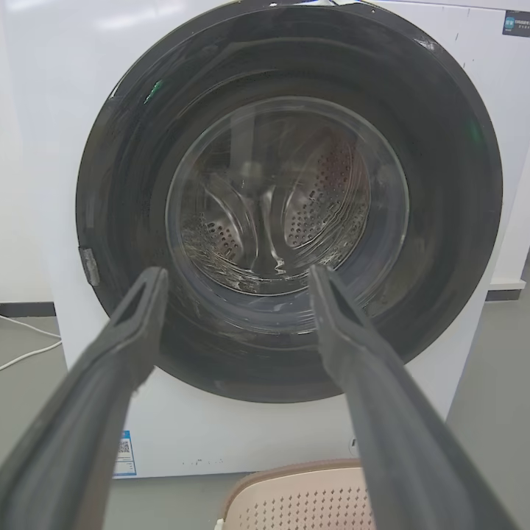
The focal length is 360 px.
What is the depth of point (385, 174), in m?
0.447
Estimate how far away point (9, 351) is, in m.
0.975
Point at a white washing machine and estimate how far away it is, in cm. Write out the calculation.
Pixel: (265, 137)
Edge pixels: (43, 238), (499, 238)
Apparent size = 499 - 43 = 456 px
True size ~ 54.5 cm
Distance from the camera = focal length * true size / apparent size = 360 * 54.5 / 456 = 43.0 cm
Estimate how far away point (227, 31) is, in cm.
33.5
